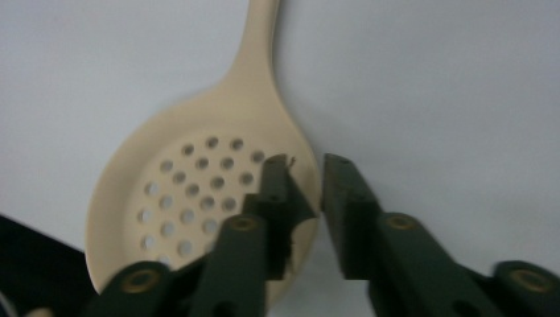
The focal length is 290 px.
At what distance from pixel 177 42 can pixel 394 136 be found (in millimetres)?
119

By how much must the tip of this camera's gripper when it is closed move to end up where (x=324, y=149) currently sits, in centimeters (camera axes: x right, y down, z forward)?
(1.2, -1.3, 2.4)

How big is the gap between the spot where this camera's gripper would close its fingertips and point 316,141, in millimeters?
30

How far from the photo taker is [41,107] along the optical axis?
0.183m

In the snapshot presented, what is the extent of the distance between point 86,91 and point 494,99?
0.697ft

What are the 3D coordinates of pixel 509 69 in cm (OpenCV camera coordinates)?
(9.2, -3.6, 11.3)

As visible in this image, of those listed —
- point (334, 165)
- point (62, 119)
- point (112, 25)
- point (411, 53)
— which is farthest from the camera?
point (62, 119)

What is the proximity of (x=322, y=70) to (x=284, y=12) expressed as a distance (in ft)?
0.108

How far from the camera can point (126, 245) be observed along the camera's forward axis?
0.155 m

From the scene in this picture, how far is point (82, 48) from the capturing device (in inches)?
6.56

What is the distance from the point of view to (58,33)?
0.169 m

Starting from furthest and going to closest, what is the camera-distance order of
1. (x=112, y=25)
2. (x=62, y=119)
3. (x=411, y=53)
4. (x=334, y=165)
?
(x=62, y=119)
(x=112, y=25)
(x=411, y=53)
(x=334, y=165)

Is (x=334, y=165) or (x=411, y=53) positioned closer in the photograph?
(x=334, y=165)

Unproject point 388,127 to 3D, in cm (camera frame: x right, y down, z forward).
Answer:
(5.0, -1.5, 13.1)

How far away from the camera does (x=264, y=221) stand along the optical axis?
75 millimetres

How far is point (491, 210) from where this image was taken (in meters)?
0.124

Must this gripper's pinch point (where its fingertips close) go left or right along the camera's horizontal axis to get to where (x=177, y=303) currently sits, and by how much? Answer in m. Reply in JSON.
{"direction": "left", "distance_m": 0.030}

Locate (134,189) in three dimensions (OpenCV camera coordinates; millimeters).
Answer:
(-80, 16, 157)

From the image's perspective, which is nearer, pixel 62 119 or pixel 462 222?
pixel 462 222

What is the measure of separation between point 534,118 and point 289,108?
3.89 inches

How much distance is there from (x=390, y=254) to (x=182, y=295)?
0.151 feet

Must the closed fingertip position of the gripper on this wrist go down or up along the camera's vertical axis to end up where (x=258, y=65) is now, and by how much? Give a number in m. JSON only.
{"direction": "up", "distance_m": 0.052}

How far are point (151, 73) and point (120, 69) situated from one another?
0.81 inches

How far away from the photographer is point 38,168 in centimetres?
19.4

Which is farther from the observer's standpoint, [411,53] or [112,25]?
[112,25]

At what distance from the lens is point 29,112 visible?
18.6cm

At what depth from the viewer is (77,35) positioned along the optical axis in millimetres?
166
